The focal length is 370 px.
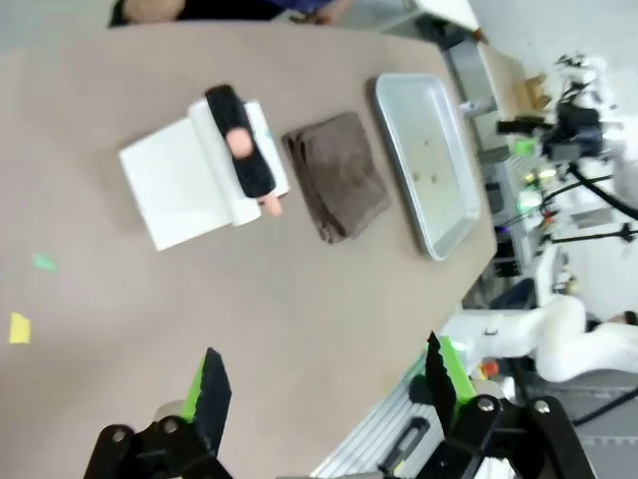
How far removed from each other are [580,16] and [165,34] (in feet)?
12.690

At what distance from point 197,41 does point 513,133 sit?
461mm

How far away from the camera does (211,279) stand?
14.45 inches

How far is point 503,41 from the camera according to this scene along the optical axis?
308.2 cm

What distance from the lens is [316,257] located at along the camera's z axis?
18.65 inches

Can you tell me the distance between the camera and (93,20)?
287 millimetres

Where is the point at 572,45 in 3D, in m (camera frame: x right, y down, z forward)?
(2.416, -1.920, 2.585)

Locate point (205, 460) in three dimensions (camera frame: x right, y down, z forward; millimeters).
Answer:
(-29, 55, 77)

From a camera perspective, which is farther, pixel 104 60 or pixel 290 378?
pixel 290 378

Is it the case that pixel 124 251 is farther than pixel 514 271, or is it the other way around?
pixel 514 271

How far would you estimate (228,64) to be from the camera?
0.406m

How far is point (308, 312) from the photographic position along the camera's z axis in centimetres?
45.5

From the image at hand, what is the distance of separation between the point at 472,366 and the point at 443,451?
98.3cm

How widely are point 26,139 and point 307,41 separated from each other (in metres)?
0.417

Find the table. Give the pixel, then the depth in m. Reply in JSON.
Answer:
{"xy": [300, 303], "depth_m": 0.447}

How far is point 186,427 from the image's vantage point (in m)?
0.090

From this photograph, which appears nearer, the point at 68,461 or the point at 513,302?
the point at 68,461

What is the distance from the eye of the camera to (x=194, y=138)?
0.298 meters
